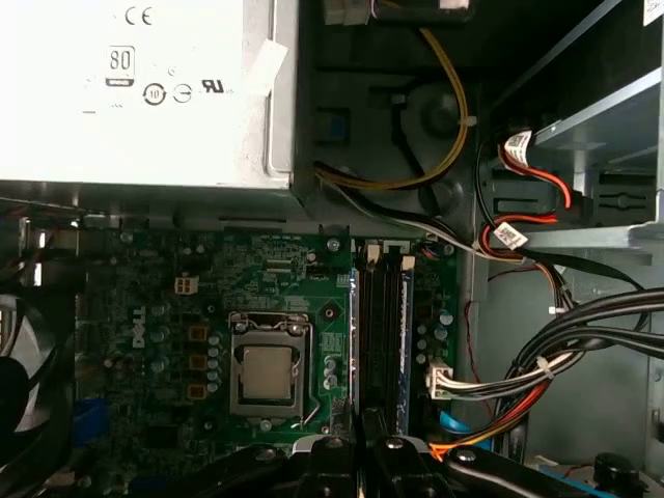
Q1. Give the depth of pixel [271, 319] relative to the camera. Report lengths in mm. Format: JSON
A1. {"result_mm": 259}

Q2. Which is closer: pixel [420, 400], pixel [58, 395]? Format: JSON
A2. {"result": "pixel [58, 395]"}

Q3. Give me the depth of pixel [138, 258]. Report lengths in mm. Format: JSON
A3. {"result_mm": 261}

